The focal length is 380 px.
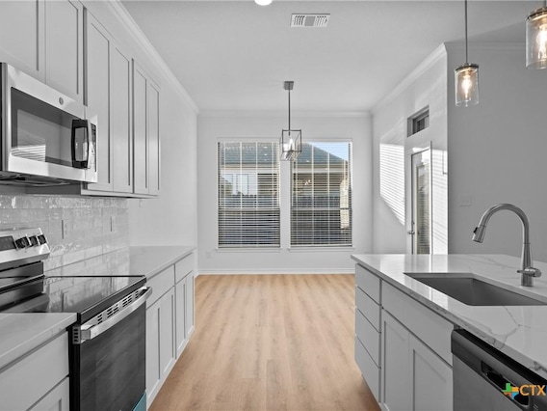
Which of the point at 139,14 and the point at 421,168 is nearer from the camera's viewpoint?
the point at 139,14

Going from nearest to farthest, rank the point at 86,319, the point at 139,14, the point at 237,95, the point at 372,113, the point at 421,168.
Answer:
the point at 86,319, the point at 139,14, the point at 421,168, the point at 237,95, the point at 372,113

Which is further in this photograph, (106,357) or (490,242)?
(490,242)

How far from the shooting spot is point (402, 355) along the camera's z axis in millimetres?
1803

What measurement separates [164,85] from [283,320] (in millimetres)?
3173

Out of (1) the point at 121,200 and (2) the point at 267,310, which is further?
(2) the point at 267,310

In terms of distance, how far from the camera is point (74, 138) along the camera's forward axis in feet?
5.99

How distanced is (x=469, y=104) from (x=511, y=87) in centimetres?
246

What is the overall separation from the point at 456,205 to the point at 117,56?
11.6 feet

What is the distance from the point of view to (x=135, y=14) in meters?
3.33

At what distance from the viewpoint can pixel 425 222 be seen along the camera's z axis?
15.8 ft

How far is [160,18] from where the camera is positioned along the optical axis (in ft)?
11.2

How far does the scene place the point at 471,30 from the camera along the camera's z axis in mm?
3718

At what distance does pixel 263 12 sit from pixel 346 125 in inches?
158

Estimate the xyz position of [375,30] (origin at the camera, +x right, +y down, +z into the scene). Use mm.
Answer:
(971, -1670, 3647)

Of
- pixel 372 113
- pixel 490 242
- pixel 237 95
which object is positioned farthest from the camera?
pixel 372 113

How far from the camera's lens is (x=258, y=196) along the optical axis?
703 cm

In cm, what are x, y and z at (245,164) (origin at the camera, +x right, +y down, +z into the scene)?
(-52, -75, 703)

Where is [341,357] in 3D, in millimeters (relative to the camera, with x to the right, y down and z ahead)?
(555, 1241, 3125)

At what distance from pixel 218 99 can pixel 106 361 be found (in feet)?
17.0

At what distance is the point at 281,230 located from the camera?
7.01 m

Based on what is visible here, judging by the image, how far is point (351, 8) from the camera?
3224mm

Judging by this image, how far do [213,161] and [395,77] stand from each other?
342 centimetres
